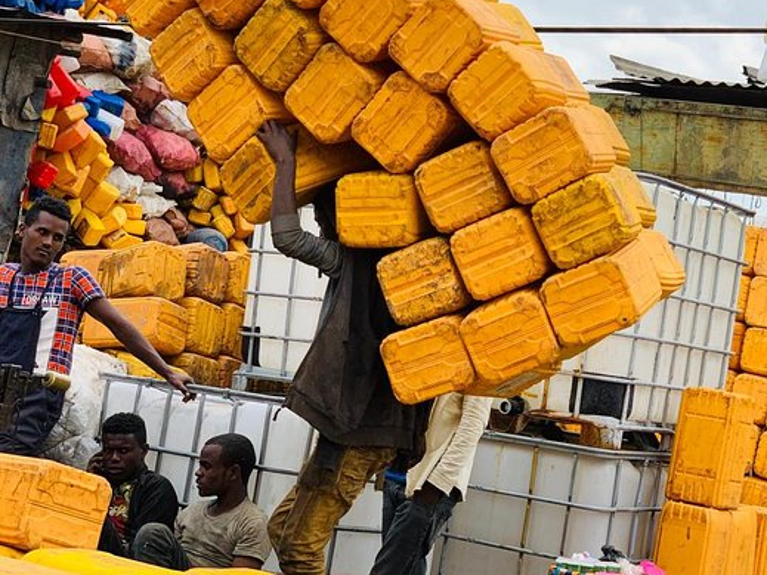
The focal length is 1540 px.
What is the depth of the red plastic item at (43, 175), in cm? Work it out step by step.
Edges: (28, 175), (58, 175)
Physical size ≈ 23.8 cm
Size in pixels = 58 − 28 = 30 px
Depth = focal length × physical size ÷ size in pixels = 1540 × 23.8 ÷ 30 = 1221.7 cm
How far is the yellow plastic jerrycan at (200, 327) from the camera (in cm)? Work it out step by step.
Edges: (201, 299), (201, 355)
Physical size ≈ 33.5 cm
Size in pixels = 355 − 299 = 56 px
Depth = focal length × physical size ÷ size in pixels = 1540 × 33.5 ÷ 56 = 921.2 cm
